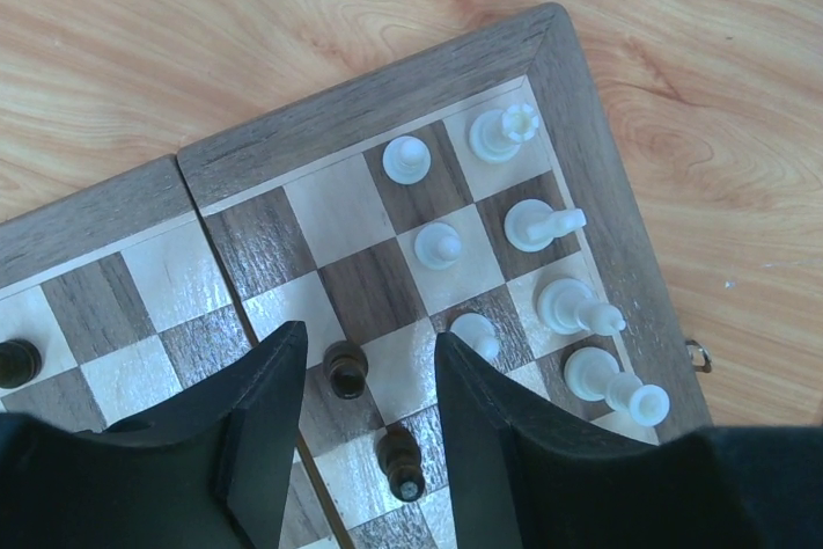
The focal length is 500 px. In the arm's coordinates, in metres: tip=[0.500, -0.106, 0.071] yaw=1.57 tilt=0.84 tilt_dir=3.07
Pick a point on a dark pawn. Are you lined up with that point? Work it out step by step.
Dark pawn: at (344, 368)
Where the gripper would land if it went straight down: (364, 326)
Gap right in the image ~ -0.007 m
Gap up in the image ~ -0.010 m
Image right, in the arm's axes = (cos(yaw), sin(yaw)) = (cos(1.57), sin(1.57)) = (0.001, 1.000)
Image up, in the arm's axes = (-sin(yaw), cos(yaw)) = (-1.000, 0.001)
Move = gap right * image right + gap up * image up = -0.007 * (0.001, 1.000) + (-0.010) * (-1.000, 0.001) = (0.010, -0.007) m
Goal = tip + move = (0.500, -0.106) + (0.010, -0.007) = (0.510, -0.113) m
Length of the move = sqrt(0.010**2 + (-0.007)**2) = 0.012 m
Lined up (within 0.02 m)? 0.012 < 0.02, so yes
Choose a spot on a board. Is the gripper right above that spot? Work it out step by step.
Board: at (329, 115)
Where the gripper would land if it went straight down: (364, 326)
Gap right in the image ~ -0.013 m
Gap up in the image ~ 0.072 m
Image right, in the arm's axes = (cos(yaw), sin(yaw)) = (cos(1.57), sin(1.57)) = (0.001, 1.000)
Image up, in the arm's axes = (-sin(yaw), cos(yaw)) = (-1.000, 0.001)
Move = gap right * image right + gap up * image up = -0.013 * (0.001, 1.000) + 0.072 * (-1.000, 0.001) = (-0.072, -0.013) m
Goal = tip + move = (0.500, -0.106) + (-0.072, -0.013) = (0.428, -0.119) m
Length of the move = sqrt((-0.072)**2 + (-0.013)**2) = 0.073 m
Lined up (within 0.02 m)? 0.073 >= 0.02, so no
